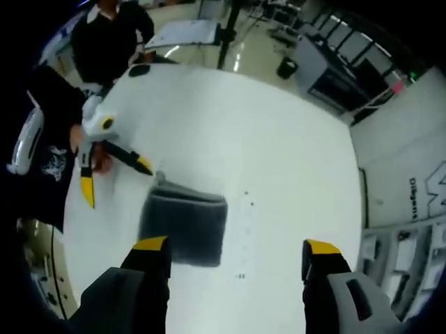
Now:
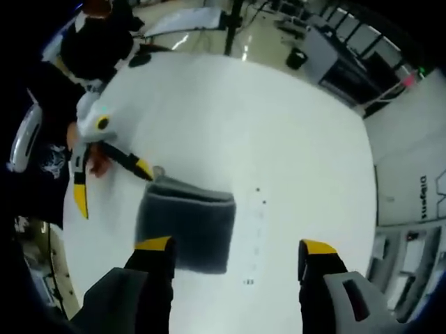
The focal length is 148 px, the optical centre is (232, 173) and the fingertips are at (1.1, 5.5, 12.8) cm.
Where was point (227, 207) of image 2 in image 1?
[219, 207]
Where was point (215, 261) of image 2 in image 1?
[210, 254]
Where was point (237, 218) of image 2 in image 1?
[228, 217]
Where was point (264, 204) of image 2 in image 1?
[252, 206]
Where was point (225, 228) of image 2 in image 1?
[218, 226]
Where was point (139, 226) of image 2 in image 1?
[143, 222]
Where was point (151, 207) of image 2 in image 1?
[153, 207]
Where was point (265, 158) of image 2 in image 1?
[253, 165]
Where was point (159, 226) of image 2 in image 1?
[160, 221]
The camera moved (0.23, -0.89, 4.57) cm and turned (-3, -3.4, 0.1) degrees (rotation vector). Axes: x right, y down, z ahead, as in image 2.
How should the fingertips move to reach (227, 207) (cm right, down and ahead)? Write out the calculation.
Match in image 1: (219, 207)
Lens distortion: small
Without the rotation = (219, 207) rotated by (3, 3.4, -0.1) degrees = (228, 199)
Parallax in y = 199 − 207 = -8 px, too small to triangulate
Depth by eye ≈ 25.8 cm
Right of the camera = (x − centre x) × depth ÷ focal length = (227 − 232) × 25.8 ÷ 148 = -0.9 cm
Down from the camera = (y − centre y) × depth ÷ focal length = (207 − 173) × 25.8 ÷ 148 = 5.9 cm
Offset = (right, down, depth) − fingertips = (-0.9, 5.9, 25.8) − (1.1, 5.5, 12.8) = (-2.0, 0.4, 13.0) cm
Between the fingers? no
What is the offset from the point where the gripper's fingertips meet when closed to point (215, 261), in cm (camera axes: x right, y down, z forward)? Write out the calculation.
Match in image 1: (210, 254)
Lens distortion: too large to triangulate
Depth by eye ≈ 24.0 cm
Right of the camera ≈ -3.1 cm
Down from the camera ≈ 16.3 cm
Offset = (right, down, depth) − fingertips = (-3.1, 16.3, 24.0) − (1.1, 5.5, 12.8) = (-4.2, 10.8, 11.2) cm
Between the fingers? no
